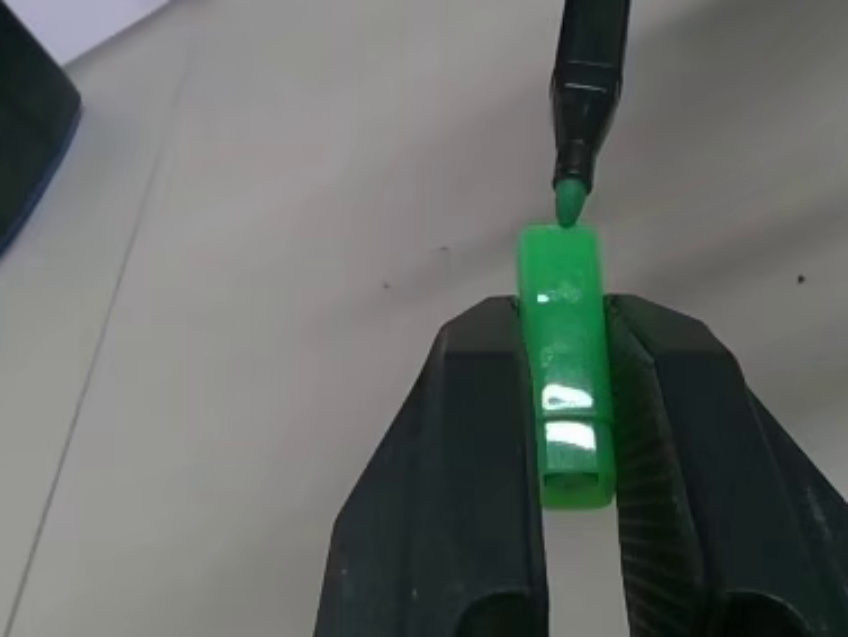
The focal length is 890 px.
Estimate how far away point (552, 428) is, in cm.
9.0
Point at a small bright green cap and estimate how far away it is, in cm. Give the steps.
Location: (567, 365)
Endpoints: (555, 226), (577, 507)
Apparent size = sqrt((577 - 555)^2 + (507 - 226)^2) = 282 px
True size ≈ 3.1 cm
Distance = focal length * true size / apparent size = 890 * 3.1 / 282 = 9.8 cm
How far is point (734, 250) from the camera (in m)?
0.199
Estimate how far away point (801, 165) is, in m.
0.208
